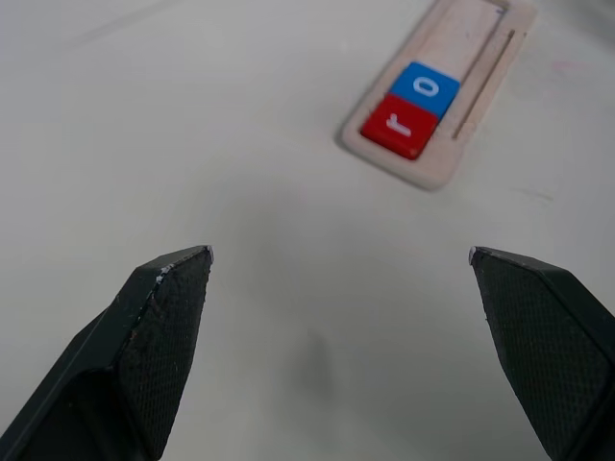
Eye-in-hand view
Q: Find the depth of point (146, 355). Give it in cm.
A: 6 cm.
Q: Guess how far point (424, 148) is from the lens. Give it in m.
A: 0.19 m.
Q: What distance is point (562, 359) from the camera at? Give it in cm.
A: 6 cm.
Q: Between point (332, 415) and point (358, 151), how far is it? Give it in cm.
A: 12 cm.
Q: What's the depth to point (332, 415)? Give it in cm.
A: 13 cm.
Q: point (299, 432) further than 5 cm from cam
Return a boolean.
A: True
